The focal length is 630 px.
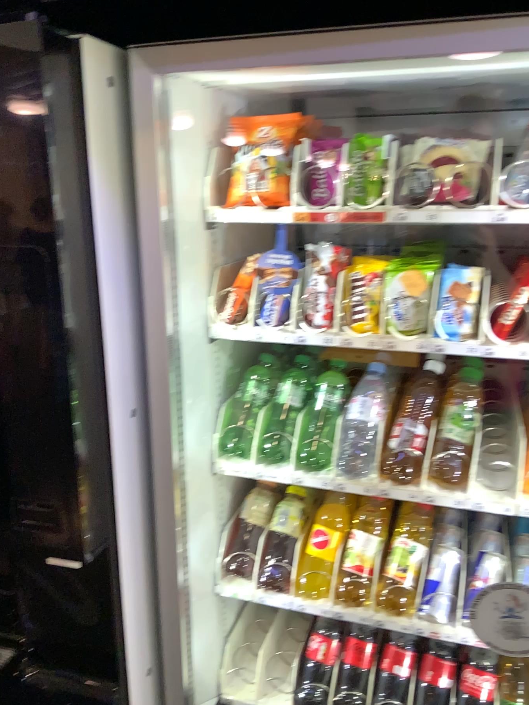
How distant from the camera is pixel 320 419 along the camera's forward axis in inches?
49.0

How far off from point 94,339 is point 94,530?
1.05 ft

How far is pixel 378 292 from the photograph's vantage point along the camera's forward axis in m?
1.07

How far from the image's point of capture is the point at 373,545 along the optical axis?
1.23 meters

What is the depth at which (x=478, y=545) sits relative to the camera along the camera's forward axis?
4.16 feet

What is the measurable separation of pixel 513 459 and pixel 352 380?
424 millimetres

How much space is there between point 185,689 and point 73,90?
3.47 ft

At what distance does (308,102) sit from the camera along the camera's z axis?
3.74 feet

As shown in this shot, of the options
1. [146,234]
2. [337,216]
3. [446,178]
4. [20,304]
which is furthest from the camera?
[337,216]

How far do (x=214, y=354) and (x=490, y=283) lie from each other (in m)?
0.52

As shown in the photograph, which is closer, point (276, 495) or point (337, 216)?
point (337, 216)

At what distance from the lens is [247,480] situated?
1348 mm

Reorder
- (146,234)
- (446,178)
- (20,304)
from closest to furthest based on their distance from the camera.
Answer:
(446,178) → (20,304) → (146,234)

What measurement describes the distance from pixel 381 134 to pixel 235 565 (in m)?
0.92

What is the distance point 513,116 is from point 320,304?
1.72 ft

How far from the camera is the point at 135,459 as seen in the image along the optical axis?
1.11 metres

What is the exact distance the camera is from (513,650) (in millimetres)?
970

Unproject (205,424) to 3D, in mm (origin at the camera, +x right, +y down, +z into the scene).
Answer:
(-115, 142, 1232)

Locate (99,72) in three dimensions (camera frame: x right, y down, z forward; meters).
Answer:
(-0.24, -0.40, 0.90)

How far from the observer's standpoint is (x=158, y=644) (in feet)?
3.74

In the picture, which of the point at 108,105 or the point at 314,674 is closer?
the point at 108,105

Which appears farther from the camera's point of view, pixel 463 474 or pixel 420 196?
pixel 463 474

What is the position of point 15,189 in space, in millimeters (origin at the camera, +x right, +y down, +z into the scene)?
(-340, -221, 853)
